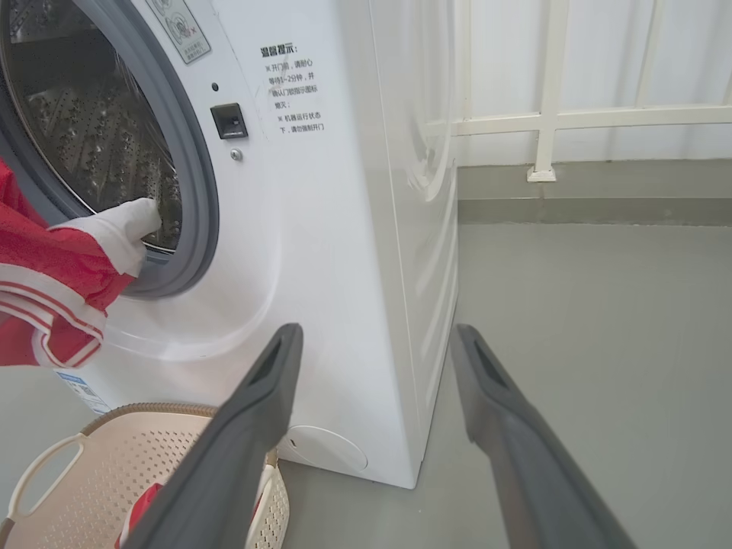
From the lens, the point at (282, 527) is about 401 millimeters away.
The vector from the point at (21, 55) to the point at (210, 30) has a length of 337 millimeters.
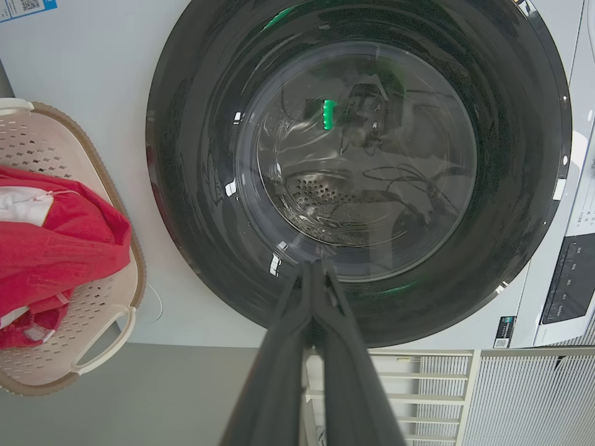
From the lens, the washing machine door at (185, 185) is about 355 millimeters away.
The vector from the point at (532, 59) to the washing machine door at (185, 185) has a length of 374 millimeters.
